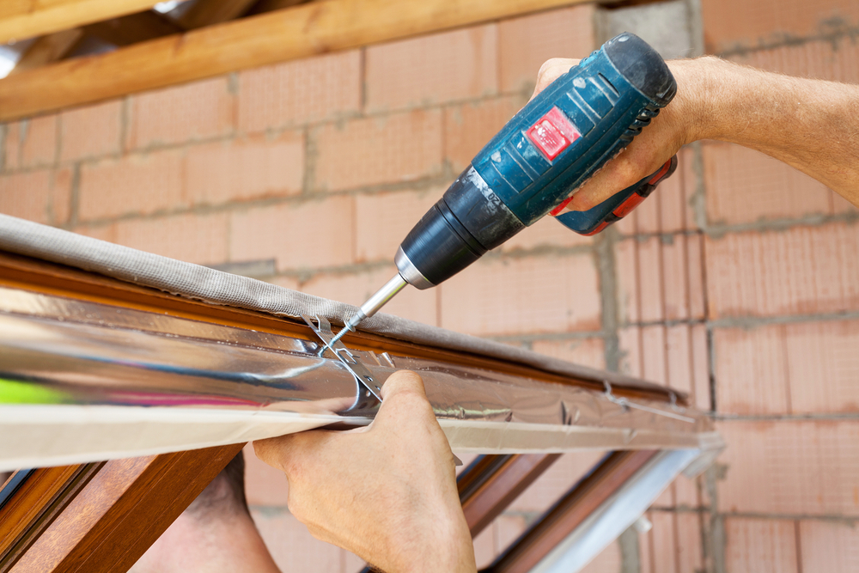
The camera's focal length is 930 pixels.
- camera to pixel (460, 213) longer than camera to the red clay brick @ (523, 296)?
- Nope
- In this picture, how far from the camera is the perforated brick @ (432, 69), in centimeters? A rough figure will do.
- 229 centimeters
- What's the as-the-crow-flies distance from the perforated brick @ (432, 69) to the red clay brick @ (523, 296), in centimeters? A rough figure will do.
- 62 centimeters
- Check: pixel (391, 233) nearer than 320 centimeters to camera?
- Yep
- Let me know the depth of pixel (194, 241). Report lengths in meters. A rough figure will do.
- 2.48 meters
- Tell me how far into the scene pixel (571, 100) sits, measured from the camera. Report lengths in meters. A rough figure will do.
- 1.06 meters
